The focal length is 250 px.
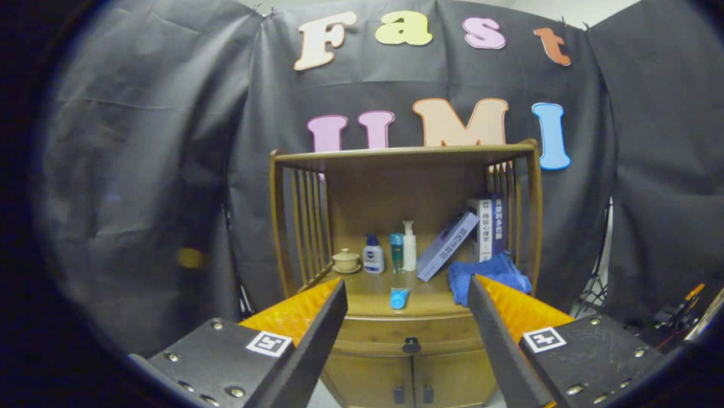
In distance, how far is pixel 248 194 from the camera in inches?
32.56

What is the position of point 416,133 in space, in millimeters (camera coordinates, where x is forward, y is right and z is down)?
(799, 181, -277)

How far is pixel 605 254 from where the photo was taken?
0.758m

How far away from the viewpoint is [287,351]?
73mm

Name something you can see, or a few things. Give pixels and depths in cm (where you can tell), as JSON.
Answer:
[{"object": "lidded cup", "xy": [346, 260], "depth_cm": 73.9}, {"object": "wooden cabinet", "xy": [374, 380]}, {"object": "small blue tube", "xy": [399, 296], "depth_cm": 50.3}, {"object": "small dark knob", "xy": [411, 345], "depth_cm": 44.1}, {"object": "blue cloth", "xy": [506, 269], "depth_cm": 48.5}]

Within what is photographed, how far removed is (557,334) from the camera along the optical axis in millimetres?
57

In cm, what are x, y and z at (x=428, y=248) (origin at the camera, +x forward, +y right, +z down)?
(76.7, 21.2, 16.6)

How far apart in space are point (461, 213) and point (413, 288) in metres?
0.291

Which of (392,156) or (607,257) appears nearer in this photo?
(392,156)

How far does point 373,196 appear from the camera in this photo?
819 mm

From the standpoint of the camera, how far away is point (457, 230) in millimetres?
605

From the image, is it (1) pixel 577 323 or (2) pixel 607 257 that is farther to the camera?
(2) pixel 607 257

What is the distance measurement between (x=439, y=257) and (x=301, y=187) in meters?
0.423

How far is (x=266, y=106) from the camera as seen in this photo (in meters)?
0.839

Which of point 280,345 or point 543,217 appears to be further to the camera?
point 543,217

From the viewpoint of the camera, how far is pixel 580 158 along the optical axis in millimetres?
691

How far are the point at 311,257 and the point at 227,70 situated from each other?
861 mm

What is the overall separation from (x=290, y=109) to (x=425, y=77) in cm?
53.2
